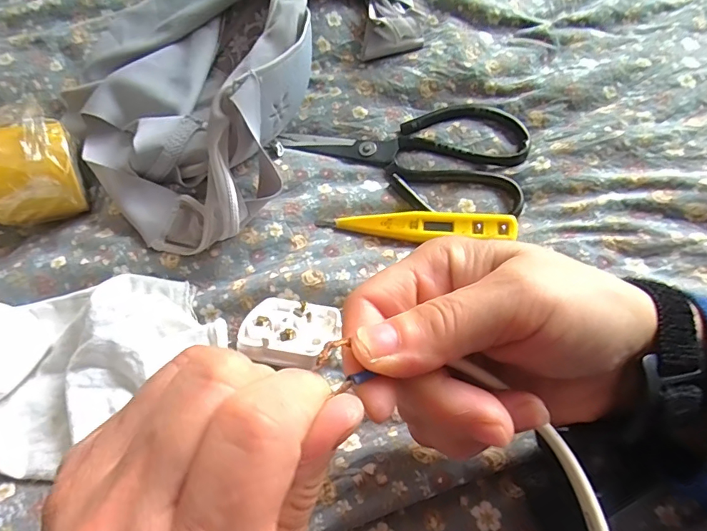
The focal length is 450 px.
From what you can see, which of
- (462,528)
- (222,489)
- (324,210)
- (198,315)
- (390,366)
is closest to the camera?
(222,489)

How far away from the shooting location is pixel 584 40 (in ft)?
1.077

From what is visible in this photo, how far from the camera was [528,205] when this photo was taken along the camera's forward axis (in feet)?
0.946

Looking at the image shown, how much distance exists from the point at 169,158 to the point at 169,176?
13 millimetres

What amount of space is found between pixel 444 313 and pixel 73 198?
266 millimetres

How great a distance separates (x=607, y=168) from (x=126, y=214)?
12.30 inches

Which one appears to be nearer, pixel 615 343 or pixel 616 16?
pixel 615 343

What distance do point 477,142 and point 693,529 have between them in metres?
0.252

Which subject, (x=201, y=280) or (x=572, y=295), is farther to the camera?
(x=201, y=280)

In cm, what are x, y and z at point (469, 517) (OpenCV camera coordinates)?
(5.4, 11.6, 20.1)

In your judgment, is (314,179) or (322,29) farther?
(322,29)

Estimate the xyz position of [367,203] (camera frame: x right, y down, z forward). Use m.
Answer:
(0.010, -0.042, 0.302)

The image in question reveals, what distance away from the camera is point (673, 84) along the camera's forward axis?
288mm

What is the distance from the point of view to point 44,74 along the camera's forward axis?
1.150ft

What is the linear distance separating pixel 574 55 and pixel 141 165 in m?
0.318

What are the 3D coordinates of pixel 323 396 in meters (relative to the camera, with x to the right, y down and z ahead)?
(-0.008, 0.037, 0.127)

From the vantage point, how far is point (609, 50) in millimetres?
321

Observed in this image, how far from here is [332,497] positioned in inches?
8.24

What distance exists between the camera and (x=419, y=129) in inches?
12.67

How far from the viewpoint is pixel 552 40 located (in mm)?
331

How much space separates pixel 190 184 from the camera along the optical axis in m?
0.306

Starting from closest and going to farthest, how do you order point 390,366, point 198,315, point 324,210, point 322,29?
point 390,366 < point 198,315 < point 324,210 < point 322,29

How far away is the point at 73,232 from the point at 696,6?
0.476 metres
